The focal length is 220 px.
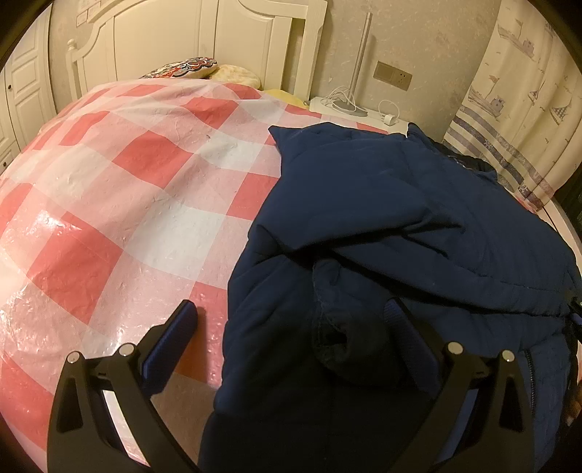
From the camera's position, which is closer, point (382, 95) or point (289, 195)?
point (289, 195)

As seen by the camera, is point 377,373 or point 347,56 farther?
point 347,56

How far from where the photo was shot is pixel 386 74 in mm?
717

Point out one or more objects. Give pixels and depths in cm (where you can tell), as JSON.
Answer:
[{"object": "checked bed", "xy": [127, 182], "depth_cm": 13.8}, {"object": "navy padded jacket", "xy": [400, 218], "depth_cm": 10.5}, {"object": "nightstand", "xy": [365, 119]}, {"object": "headboard", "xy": [204, 40]}]

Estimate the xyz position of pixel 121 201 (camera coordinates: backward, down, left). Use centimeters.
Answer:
(-12.9, -2.9, 12.3)

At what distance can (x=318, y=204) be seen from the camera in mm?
111

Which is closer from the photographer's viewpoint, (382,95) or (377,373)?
(377,373)

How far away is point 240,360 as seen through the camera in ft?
0.279

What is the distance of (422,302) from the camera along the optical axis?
0.342 ft

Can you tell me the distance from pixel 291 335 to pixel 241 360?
25 millimetres

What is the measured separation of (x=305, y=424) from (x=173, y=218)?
15.2 centimetres

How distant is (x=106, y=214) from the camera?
0.384 ft

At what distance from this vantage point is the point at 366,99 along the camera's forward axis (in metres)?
0.830

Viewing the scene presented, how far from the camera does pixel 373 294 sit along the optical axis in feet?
0.349

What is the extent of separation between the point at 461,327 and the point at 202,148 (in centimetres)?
25.6

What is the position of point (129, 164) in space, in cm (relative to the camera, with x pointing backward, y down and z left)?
(-14.4, -6.3, 13.4)

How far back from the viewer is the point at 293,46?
66.6cm
